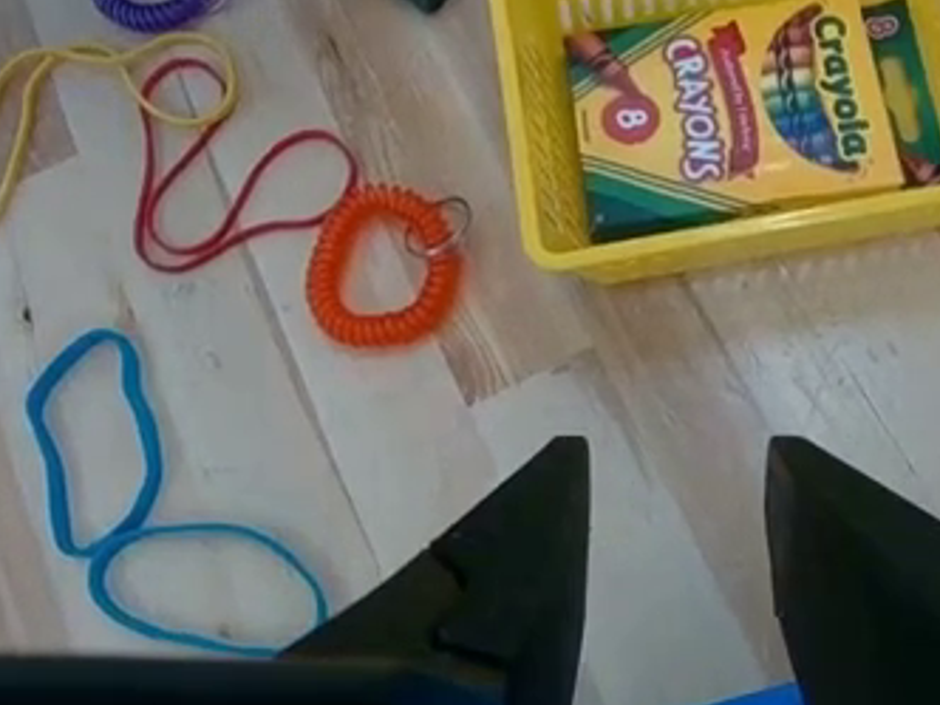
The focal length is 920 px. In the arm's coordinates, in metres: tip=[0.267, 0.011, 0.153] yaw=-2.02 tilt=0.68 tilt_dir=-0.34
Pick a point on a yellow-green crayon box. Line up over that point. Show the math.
Yellow-green crayon box: pixel (731, 97)
Where the gripper would land: (678, 557)
Error right in the picture ~ 0.020 m
Error up in the picture ~ 0.140 m
Picture right, in the arm's axes = (cos(yaw), sin(yaw)) = (cos(-2.02), sin(-2.02)) = (-0.434, -0.901)
Picture up, in the arm's axes = (-sin(yaw), cos(yaw)) = (0.901, -0.434)
Move = error right * picture right + error up * picture up = 0.020 * (-0.434, -0.901) + 0.140 * (0.901, -0.434) = (0.117, -0.079) m
Target = tip + move = (0.267, 0.011) + (0.117, -0.079) = (0.384, -0.068) m
Length of the move = sqrt(0.117**2 + (-0.079)**2) = 0.141 m
Lined up before the move (within 0.02 m)? 0.141 >= 0.02, so no
